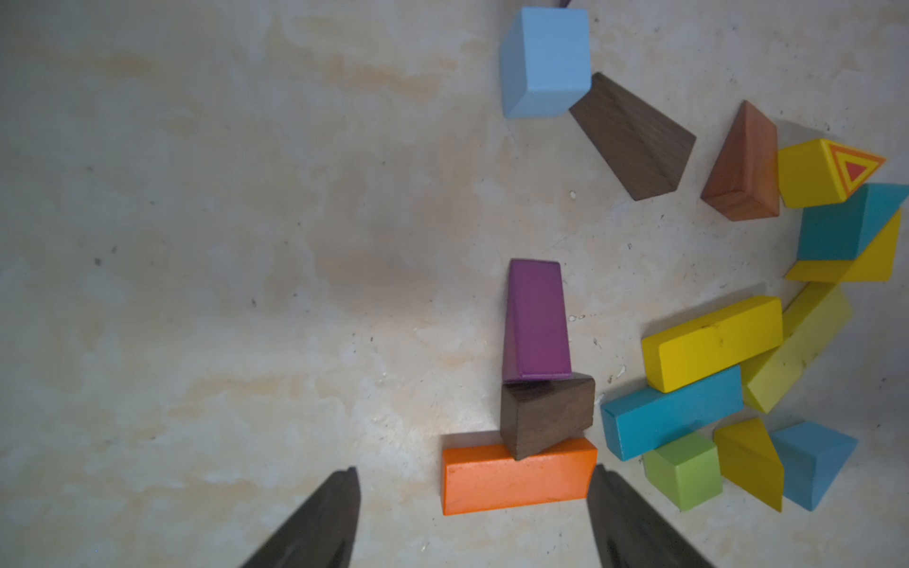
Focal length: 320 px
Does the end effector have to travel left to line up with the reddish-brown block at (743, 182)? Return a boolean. false
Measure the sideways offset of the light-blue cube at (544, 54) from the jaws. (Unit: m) right by 0.033 m
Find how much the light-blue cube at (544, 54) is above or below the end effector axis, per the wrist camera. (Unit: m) up by 0.114 m
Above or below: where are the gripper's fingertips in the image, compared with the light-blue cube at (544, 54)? below
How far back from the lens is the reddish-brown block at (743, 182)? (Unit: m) 0.168 m
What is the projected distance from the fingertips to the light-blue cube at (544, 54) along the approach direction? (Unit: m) 0.098 m
